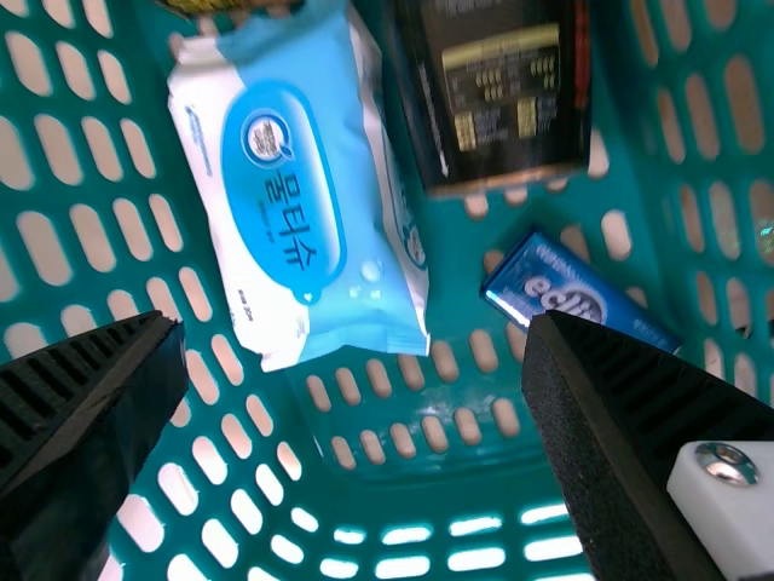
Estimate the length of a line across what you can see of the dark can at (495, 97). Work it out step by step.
Actual span ~ 6.1 cm
Endpoints: (402, 97), (589, 97)
Span in the image = 589 - 402 = 187 px
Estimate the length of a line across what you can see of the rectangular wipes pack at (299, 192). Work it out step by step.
Actual span ~ 7.7 cm
Endpoints: (208, 213), (396, 171)
Span in the image = sqrt((396 - 208)**2 + (213 - 171)**2) = 193 px
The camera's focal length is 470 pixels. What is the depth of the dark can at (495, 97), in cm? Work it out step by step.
Depth = focal length * actual span / span in the image = 470 * 6.1 / 187 = 15.3 cm
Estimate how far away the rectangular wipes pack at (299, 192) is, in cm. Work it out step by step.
Depth = focal length * actual span / span in the image = 470 * 7.7 / 193 = 18.8 cm
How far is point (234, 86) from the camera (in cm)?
17.5
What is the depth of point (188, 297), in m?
0.209
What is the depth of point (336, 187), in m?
0.175
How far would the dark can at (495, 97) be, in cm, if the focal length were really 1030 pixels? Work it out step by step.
Depth = focal length * actual span / span in the image = 1030 * 6.1 / 187 = 33.6 cm
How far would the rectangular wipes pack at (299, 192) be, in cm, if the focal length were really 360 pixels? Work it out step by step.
Depth = focal length * actual span / span in the image = 360 * 7.7 / 193 = 14.4 cm
